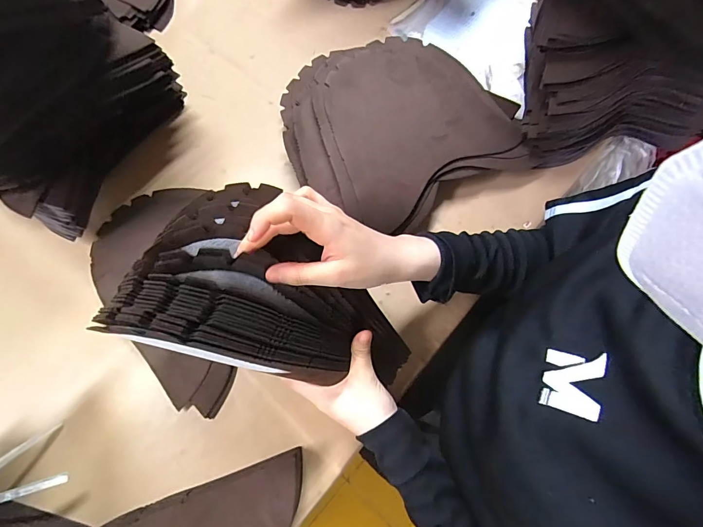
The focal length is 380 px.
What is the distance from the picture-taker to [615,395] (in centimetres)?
23.4

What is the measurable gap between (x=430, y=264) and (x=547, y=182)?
292 mm

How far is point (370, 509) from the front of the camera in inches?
41.21

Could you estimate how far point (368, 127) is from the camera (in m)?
0.492

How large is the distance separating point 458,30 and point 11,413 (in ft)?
2.643

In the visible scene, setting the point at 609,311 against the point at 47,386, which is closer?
the point at 609,311

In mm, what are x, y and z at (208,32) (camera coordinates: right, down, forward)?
(-230, -372, 620)

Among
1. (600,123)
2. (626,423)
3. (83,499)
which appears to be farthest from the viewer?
(600,123)

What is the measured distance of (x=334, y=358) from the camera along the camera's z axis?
1.177 feet

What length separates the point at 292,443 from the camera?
419mm

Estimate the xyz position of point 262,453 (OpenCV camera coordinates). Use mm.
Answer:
(-96, 205, 414)

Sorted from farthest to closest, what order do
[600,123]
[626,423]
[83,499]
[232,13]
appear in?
1. [232,13]
2. [600,123]
3. [83,499]
4. [626,423]

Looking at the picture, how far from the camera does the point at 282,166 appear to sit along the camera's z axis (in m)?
0.541

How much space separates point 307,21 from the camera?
644 millimetres

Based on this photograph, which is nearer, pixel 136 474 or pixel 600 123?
pixel 136 474

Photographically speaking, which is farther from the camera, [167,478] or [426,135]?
[426,135]

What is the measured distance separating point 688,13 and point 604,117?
0.420ft

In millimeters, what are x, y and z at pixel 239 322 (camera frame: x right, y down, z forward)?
(-83, 44, 287)

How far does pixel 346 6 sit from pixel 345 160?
35.4cm

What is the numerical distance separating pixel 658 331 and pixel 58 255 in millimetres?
621

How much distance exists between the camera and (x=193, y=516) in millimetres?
365

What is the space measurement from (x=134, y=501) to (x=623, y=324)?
47.6 centimetres

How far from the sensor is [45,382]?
437mm
